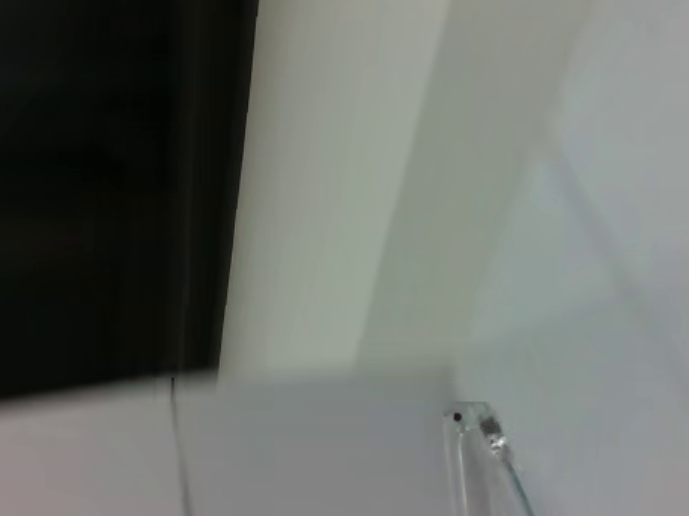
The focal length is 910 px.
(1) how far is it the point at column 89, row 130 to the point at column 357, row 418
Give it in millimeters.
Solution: ~2059 mm
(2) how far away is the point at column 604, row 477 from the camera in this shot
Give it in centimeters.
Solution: ~77.6 cm
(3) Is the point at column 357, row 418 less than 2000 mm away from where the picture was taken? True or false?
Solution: true
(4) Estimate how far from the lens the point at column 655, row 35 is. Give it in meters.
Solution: ~0.674 m
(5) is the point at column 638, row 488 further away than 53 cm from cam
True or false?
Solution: true
